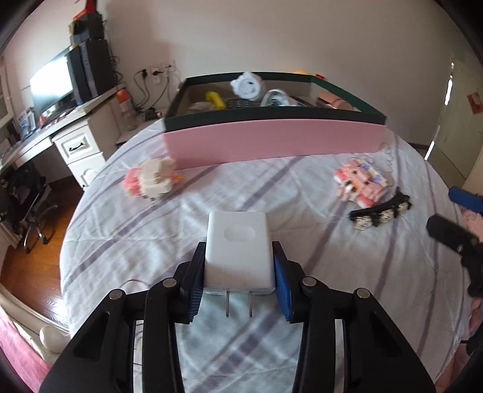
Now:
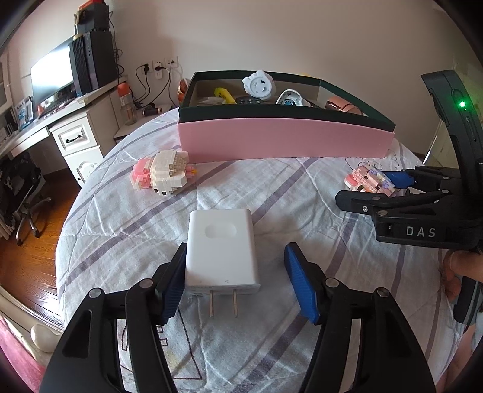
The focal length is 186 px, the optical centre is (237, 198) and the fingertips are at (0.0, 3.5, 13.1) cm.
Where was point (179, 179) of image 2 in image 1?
[163, 185]
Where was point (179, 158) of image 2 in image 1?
[165, 166]
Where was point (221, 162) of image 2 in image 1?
[207, 167]
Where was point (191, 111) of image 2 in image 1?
[174, 120]
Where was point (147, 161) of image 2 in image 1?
[137, 170]
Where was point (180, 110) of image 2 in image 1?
[165, 120]
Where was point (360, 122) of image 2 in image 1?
[349, 118]
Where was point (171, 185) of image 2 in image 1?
[158, 192]
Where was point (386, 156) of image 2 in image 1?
[379, 149]
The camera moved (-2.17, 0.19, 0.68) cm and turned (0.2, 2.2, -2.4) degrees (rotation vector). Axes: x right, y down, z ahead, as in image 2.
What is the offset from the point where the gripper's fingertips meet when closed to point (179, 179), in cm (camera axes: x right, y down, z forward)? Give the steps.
Same point in image 1: (163, 185)
Lens distortion: too large to triangulate
Estimated depth ~ 13.9 cm
Right of the camera ~ -4.5 cm
Down from the camera ~ -1.5 cm
Offset = (right, down, depth) - fingertips = (-4.5, -1.5, 13.9) - (0.0, 3.5, 13.1) = (-4.5, -5.0, 0.8) cm
Would the fingertips close on that exact spot? no
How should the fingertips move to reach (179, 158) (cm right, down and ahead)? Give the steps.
Same point in image 1: (165, 166)
Lens distortion: too large to triangulate
Estimated depth ~ 15.2 cm
Right of the camera ~ -4.9 cm
Down from the camera ~ -3.5 cm
Offset = (right, down, depth) - fingertips = (-4.9, -3.5, 15.2) - (0.0, 3.5, 13.1) = (-4.9, -7.0, 2.1) cm
Would the fingertips close on that exact spot? no
